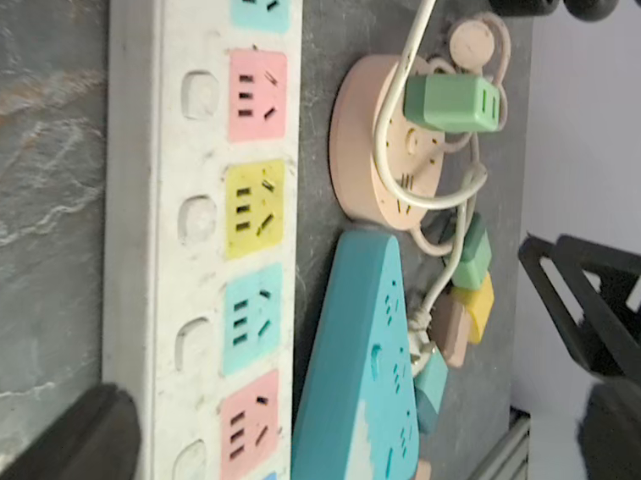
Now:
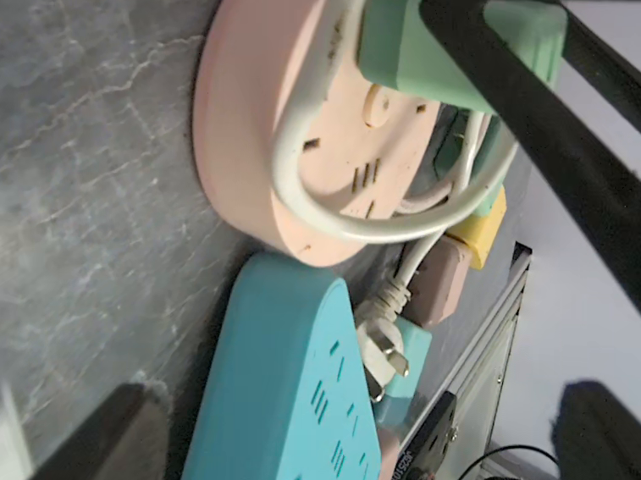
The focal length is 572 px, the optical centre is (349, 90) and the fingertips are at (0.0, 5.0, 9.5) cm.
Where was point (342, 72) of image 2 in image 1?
[397, 114]
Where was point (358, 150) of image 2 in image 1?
[404, 164]
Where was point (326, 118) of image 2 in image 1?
[392, 133]
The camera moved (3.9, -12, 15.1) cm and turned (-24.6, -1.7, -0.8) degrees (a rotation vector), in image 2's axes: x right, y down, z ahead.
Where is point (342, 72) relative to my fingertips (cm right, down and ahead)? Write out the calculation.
Same point in image 1: (397, 114)
Lens distortion: small
With the camera's turn undone = (397, 114) rotated by (24.6, 1.7, 0.8) degrees = (420, -143)
Shift in y = -143 - 72 = -215 px
Pixels from centre = -143 - 90 = -233 px
Depth = (focal length · move down - pixels from centre · move ahead) / shift = (572 · (-12) - (-233) · 15.1) / (-215) = (-6864 - (-3518.3)) / (-215) = -3345.7 / (-215) = 15.6 cm
Right of the camera = (x - centre x) · depth / focal length = (342 - 349) · 15.6 / 572 = -0.2 cm
Down from the camera = (y - centre y) · depth / focal length = (72 - 90) · 15.6 / 572 = -0.5 cm
From the fingertips = (right, down, depth) - fingertips = (-0.2, -0.5, 15.6) - (0.0, 5.0, 9.5) = (-0.2, -5.5, 6.1) cm
Between the fingers? no
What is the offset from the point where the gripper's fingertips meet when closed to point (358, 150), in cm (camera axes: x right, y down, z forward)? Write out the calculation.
Same point in image 1: (404, 164)
Lens distortion: small
With the camera's turn undone = (404, 164) rotated by (24.6, 1.7, 0.8) degrees = (425, -87)
Shift in y = -87 - 150 = -237 px
Pixels from centre = -87 - 90 = -177 px
Depth = (focal length · move down - pixels from centre · move ahead) / shift = (572 · (-12) - (-177) · 15.1) / (-237) = (-6864 - (-2672.7)) / (-237) = -4191.3 / (-237) = 17.7 cm
Right of the camera ≈ 0.3 cm
Down from the camera ≈ 1.7 cm
From the fingertips = (right, down, depth) - fingertips = (0.3, 1.7, 17.7) - (0.0, 5.0, 9.5) = (0.3, -3.3, 8.2) cm
Between the fingers? no
